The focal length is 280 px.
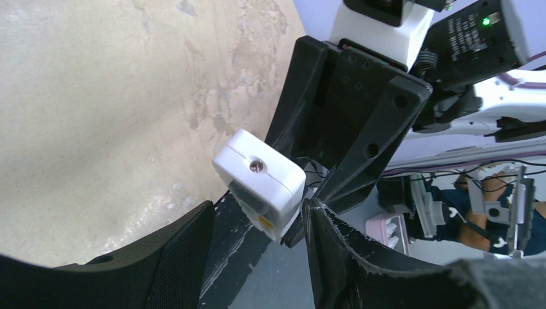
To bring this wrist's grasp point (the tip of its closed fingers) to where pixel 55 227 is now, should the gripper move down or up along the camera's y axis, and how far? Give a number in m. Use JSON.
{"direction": "down", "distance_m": 0.036}

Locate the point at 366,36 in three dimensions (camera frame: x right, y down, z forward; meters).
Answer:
(0.058, -0.079, 0.180)

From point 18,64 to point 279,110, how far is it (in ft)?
0.74

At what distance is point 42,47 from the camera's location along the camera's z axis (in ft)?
0.81

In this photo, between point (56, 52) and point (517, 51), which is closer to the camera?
point (517, 51)

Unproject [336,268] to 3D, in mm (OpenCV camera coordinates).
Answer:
(19, 35, 88)

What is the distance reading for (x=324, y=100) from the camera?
8.14 inches

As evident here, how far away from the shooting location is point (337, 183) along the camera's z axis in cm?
17.4

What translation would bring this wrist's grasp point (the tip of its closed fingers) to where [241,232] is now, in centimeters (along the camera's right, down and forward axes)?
(-4.4, 8.4, 24.9)

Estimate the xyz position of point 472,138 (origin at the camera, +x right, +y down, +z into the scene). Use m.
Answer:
(0.477, -0.045, 0.670)

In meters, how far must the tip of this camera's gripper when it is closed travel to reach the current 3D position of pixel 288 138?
0.07

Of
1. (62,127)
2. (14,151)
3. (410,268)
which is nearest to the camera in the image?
(410,268)

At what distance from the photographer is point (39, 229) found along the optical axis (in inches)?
8.87

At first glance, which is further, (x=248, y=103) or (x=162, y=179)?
(x=248, y=103)

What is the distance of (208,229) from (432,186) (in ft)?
5.38

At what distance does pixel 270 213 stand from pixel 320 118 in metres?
0.12

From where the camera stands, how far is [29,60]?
0.24 meters

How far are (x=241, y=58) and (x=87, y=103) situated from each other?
0.855 ft

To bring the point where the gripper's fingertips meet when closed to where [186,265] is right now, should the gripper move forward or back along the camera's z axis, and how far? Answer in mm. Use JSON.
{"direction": "back", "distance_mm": 51}

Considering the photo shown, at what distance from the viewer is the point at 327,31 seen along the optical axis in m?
0.70

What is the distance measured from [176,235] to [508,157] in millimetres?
774

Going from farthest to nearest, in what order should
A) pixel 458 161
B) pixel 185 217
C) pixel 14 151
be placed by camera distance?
pixel 458 161 → pixel 14 151 → pixel 185 217

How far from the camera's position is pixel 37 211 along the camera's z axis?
0.23 m

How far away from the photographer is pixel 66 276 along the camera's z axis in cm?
4.2

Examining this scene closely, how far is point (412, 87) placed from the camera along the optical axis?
0.510ft

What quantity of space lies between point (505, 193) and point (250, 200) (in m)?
0.86

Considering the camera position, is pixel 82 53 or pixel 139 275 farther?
pixel 82 53
